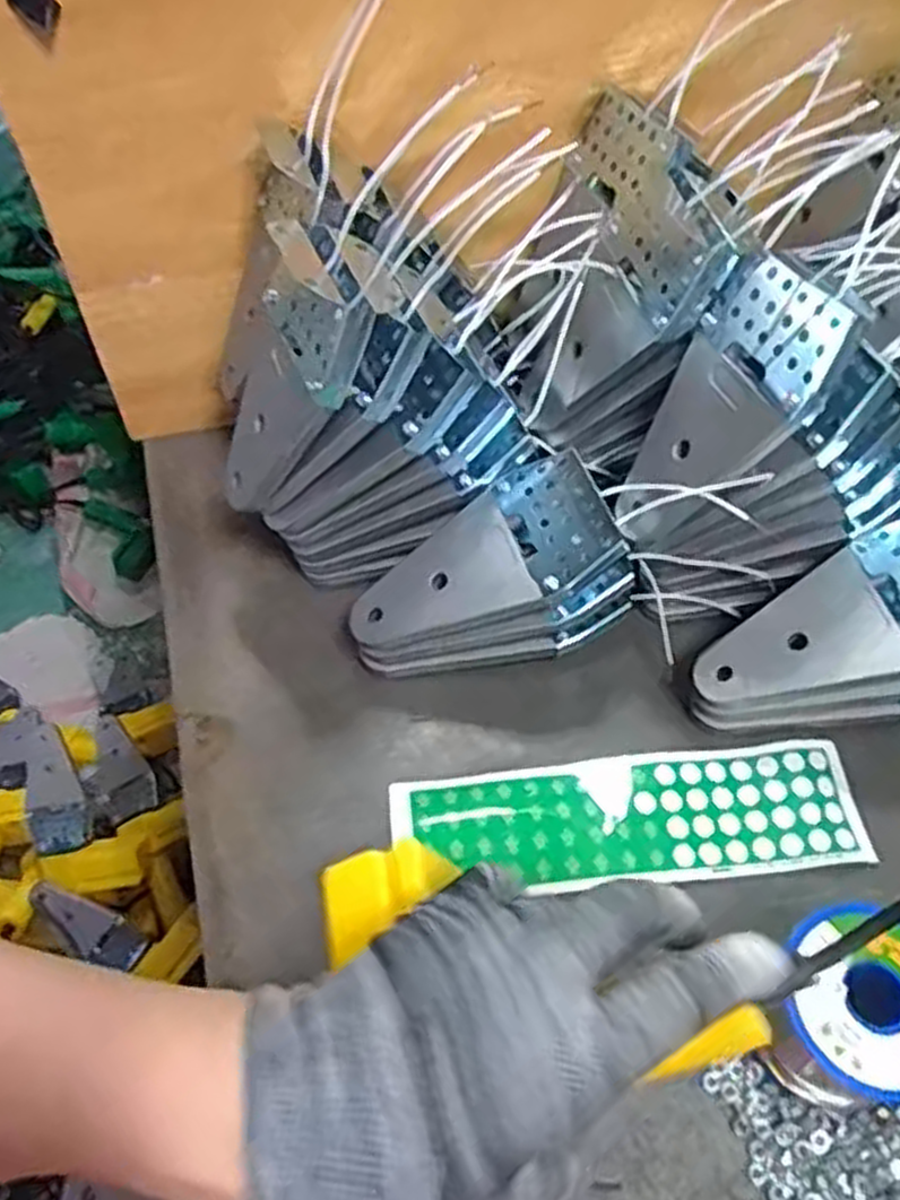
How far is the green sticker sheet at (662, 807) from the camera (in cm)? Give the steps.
Edges: (390, 841), (852, 798)
Real span ≈ 22.0 cm
Span in the image = sqrt((852 - 390)^2 + (841 - 798)^2) = 464 px
Focal length ≈ 900 px
Depth = focal length * real span / span in the image = 900 * 22.0 / 464 = 42.7 cm
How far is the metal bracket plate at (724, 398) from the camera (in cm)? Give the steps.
Edges: (811, 278), (641, 546)
Real span ≈ 13.9 cm
Span in the image = sqrt((811 - 641)^2 + (546 - 278)^2) = 317 px
Depth = focal length * real span / span in the image = 900 * 13.9 / 317 = 39.5 cm
